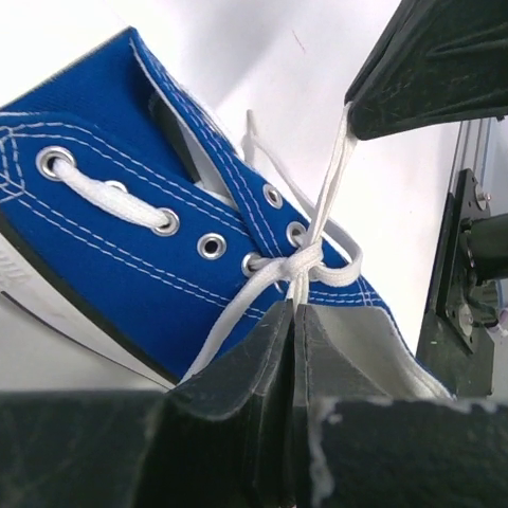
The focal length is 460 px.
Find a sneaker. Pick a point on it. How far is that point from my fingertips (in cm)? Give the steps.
Where the fingertips would meet: at (297, 310), depth ≈ 14.9 cm
Sneaker: at (83, 189), depth ≈ 12.9 cm
Ahead = object depth − fingertip depth = 12.9 − 14.9 = -2.0 cm
Right of the fingertips ≈ -6.0 cm
Down from the fingertips ≈ -3.6 cm
Straight-line distance = √(ahead² + right² + down²) = √((-2.0)² + (-6.0)² + (-3.6)²) = 7.3 cm
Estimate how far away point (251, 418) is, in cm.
6.3
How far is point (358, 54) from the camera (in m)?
0.36
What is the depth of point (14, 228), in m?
0.12
